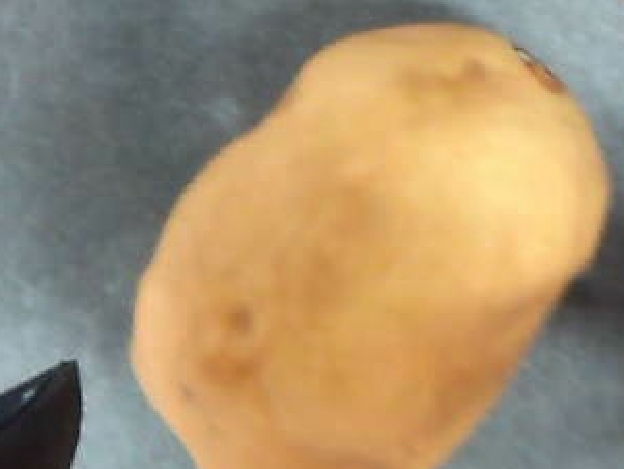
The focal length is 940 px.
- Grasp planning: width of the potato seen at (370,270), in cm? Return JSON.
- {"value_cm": 6.1}
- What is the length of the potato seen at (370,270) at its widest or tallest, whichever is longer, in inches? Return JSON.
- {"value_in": 3.4}
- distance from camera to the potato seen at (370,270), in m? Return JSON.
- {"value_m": 0.138}
